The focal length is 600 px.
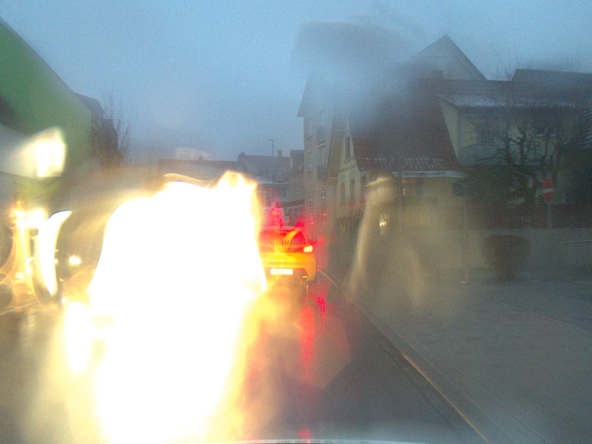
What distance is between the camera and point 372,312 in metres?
10.2

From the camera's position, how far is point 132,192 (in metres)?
24.8

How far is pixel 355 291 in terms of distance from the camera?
13179 millimetres

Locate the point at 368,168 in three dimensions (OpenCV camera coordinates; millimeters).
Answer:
(3594, -2504, 29451)

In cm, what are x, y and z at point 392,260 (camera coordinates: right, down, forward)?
(327, 125, 2036)

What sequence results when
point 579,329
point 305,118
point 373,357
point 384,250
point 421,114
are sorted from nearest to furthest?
point 373,357
point 579,329
point 384,250
point 421,114
point 305,118

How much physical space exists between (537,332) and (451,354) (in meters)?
1.61

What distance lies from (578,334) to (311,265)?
6437 millimetres

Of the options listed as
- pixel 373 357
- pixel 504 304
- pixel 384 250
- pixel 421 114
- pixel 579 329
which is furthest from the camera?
pixel 421 114

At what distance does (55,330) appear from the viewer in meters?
17.4

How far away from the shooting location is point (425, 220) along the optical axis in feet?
60.4

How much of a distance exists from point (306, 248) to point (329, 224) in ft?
104

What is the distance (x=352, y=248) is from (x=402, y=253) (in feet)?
30.7

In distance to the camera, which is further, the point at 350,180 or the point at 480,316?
the point at 350,180

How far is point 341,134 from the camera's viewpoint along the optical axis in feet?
116

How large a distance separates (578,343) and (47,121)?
36538 millimetres

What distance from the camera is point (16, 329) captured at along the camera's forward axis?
12014 mm

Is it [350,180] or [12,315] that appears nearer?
[12,315]

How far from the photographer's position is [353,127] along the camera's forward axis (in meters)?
31.3

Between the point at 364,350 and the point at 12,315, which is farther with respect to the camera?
the point at 12,315

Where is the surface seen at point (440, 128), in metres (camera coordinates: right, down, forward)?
(7.70, -4.77, 31.93)

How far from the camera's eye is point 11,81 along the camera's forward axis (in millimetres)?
36910

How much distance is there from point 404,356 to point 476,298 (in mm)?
4587
